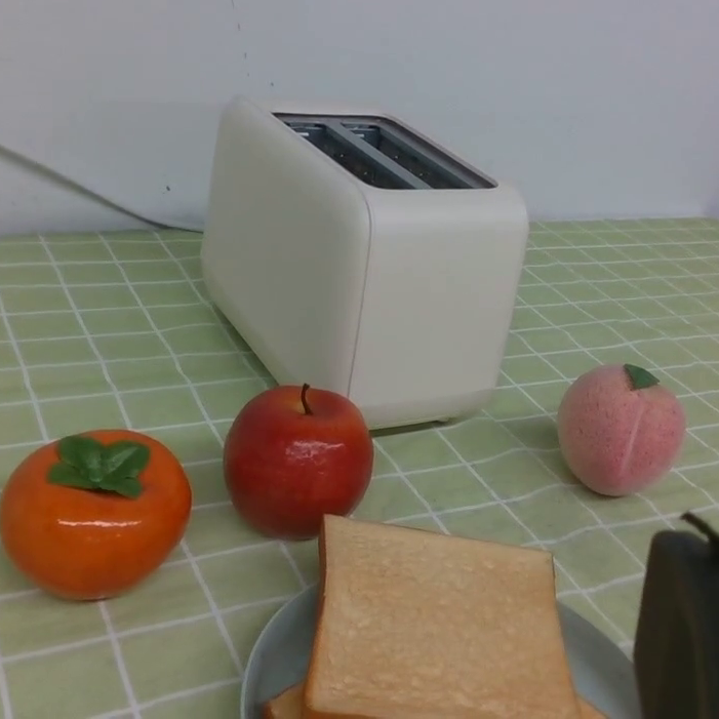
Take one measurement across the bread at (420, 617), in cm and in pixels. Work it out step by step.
True span: about 10.9 cm
Edges: (318, 617), (558, 617)
Span in pixels = 558 - 318 = 240 px
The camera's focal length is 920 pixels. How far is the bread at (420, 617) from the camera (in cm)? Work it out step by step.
Distance from the camera = focal length * true span / span in pixels = 920 * 10.9 / 240 = 41.8 cm
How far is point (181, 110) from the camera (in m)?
0.789
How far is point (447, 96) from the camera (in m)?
0.904
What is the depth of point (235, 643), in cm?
41.6
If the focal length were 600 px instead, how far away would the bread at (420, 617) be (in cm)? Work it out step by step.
Distance from the camera = focal length * true span / span in pixels = 600 * 10.9 / 240 = 27.2 cm
